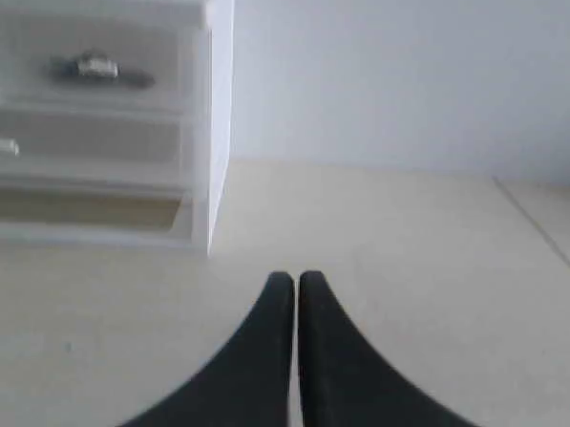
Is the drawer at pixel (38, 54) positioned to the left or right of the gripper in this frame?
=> Left
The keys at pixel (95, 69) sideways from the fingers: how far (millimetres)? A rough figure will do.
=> 170 mm to the left
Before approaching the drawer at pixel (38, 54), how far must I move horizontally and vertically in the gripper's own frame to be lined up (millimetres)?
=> 212 mm to the left / 31 mm up
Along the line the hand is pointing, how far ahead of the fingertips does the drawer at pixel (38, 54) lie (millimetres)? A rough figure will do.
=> Approx. 298 mm
